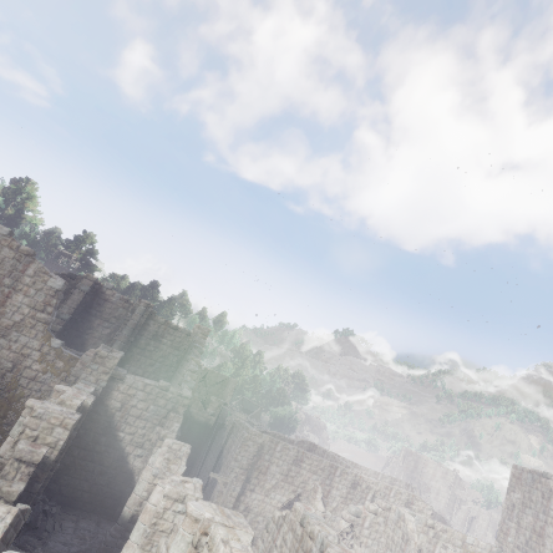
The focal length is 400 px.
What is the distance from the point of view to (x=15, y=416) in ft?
72.8

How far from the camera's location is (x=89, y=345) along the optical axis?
32249 mm

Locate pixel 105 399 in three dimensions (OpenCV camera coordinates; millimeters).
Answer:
(-9365, 6956, 23484)

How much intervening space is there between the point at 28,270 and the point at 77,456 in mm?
10391

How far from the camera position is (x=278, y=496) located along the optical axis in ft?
90.3

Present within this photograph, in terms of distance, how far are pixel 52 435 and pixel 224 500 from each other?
43.3 ft

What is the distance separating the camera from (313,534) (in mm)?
13437

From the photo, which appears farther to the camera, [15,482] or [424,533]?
[424,533]

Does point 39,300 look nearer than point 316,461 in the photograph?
Yes

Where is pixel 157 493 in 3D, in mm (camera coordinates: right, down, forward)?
(-4071, 7717, 14482)

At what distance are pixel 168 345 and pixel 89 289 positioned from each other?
7.29m

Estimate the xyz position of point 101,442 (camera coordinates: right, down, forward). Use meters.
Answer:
(-9.44, 9.26, 23.10)

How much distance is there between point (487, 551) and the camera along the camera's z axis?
26.2 m

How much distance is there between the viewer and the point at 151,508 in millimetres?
14302

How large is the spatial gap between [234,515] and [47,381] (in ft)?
54.2

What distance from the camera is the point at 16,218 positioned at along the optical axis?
2374 inches

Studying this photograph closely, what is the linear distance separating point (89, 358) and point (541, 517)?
31217 mm

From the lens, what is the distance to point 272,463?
2789 centimetres

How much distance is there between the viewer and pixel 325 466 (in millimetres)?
28709

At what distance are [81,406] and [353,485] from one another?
20401 millimetres

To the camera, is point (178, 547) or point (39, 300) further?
point (39, 300)

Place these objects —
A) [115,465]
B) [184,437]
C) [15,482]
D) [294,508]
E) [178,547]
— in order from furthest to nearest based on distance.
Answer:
[184,437]
[115,465]
[294,508]
[15,482]
[178,547]

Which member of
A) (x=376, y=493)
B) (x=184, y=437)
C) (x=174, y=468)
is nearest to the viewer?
(x=174, y=468)
